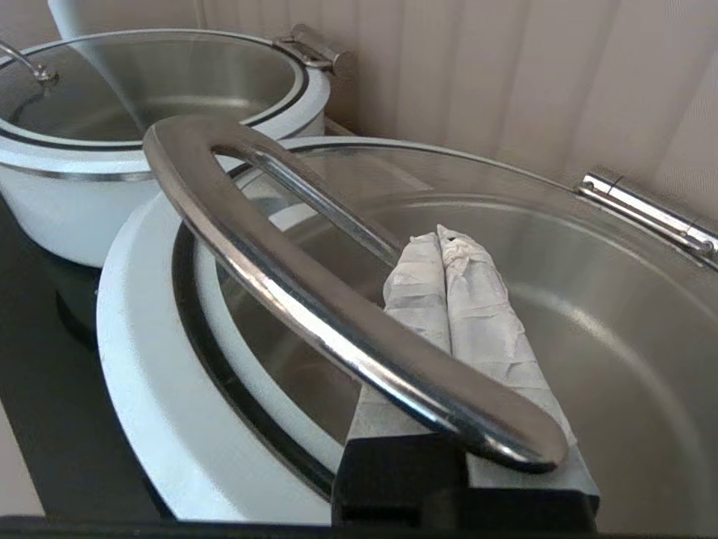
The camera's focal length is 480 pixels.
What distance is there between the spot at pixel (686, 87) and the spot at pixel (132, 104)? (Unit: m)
0.593 m
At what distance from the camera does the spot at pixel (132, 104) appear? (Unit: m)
0.614 m
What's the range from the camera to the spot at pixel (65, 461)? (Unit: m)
0.328 m
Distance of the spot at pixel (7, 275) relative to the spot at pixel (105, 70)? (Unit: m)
0.268 m
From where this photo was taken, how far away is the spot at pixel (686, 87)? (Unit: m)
0.329 m
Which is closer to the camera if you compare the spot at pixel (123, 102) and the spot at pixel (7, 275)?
the spot at pixel (7, 275)
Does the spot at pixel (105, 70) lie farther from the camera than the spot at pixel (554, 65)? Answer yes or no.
yes
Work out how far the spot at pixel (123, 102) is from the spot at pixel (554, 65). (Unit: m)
0.497 m
